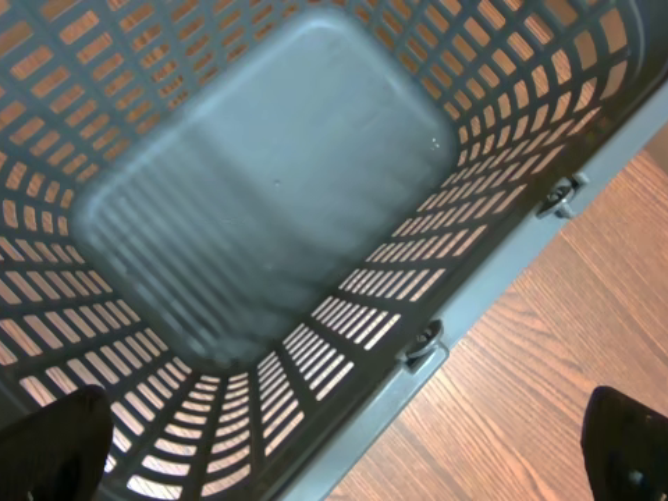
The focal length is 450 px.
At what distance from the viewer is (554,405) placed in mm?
509

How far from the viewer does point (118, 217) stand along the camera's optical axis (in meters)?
0.428

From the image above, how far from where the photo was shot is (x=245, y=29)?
1.378 ft

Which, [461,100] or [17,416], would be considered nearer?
[17,416]

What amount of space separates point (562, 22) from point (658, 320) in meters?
0.415

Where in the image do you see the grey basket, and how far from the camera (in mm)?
(547, 195), 227 mm

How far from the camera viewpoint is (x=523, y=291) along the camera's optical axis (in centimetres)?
51.8

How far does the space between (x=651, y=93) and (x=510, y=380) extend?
35.5cm

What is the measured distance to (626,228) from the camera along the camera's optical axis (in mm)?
548

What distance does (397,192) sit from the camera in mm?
476

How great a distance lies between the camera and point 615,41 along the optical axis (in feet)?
0.897

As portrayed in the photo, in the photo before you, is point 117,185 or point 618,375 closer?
point 117,185

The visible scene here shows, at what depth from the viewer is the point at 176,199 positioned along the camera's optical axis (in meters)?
0.440

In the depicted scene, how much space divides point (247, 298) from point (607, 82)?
0.341 meters

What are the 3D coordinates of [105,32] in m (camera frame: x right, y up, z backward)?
(-0.150, 0.142, -0.295)

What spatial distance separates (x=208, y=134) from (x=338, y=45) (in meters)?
0.170

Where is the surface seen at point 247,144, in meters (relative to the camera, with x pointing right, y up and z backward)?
(-0.088, 0.107, -0.456)

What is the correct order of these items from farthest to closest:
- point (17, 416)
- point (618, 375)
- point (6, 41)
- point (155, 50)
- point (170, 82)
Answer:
point (618, 375), point (170, 82), point (155, 50), point (6, 41), point (17, 416)
